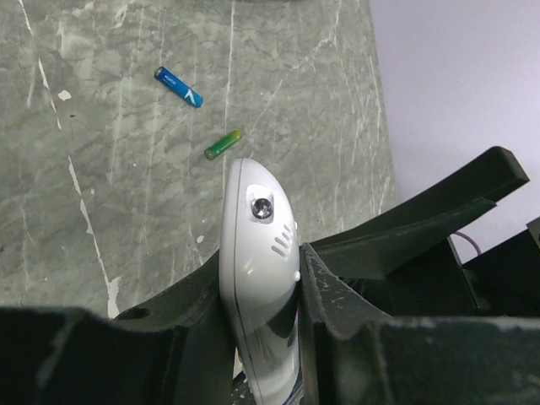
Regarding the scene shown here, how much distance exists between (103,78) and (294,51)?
261 millimetres

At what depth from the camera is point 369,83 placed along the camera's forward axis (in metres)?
0.630

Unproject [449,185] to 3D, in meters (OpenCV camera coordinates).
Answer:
(0.087, -0.008, 0.172)

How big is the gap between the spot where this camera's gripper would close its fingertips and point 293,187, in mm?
276

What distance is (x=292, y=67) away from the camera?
1.431 ft

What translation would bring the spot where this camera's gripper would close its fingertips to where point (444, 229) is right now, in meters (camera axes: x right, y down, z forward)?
(0.083, -0.005, 0.022)

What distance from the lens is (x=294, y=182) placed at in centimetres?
42.7

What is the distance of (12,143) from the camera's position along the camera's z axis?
0.206 m

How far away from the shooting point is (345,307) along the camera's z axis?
8.2 cm

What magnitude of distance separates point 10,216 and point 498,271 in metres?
0.256

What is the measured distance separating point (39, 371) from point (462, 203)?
6.77 inches

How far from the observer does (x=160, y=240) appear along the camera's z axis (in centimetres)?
27.8

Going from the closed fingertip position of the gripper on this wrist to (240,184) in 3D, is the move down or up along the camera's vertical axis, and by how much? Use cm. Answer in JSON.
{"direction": "up", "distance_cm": 2.3}

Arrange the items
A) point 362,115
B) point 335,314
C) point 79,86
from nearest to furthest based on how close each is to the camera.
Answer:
1. point 335,314
2. point 79,86
3. point 362,115

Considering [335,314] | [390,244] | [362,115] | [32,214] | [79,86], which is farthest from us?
[362,115]

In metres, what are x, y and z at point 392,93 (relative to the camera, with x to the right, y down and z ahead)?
(0.240, -0.213, 0.701)

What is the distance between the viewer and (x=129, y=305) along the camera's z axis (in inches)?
10.02

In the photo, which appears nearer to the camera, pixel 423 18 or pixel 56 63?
pixel 56 63

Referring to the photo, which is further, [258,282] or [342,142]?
[342,142]

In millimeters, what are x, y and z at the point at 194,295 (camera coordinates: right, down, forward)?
(-18, 23, 89)

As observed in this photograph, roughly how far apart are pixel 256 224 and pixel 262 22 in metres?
0.361

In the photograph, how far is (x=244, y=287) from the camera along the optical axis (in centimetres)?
9.0

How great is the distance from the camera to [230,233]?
0.092 meters

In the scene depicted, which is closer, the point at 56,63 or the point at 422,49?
the point at 56,63

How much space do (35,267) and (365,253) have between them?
18.4cm

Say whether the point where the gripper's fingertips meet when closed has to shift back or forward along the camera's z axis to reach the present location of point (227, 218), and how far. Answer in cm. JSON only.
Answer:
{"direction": "back", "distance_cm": 5.5}

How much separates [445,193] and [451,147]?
565mm
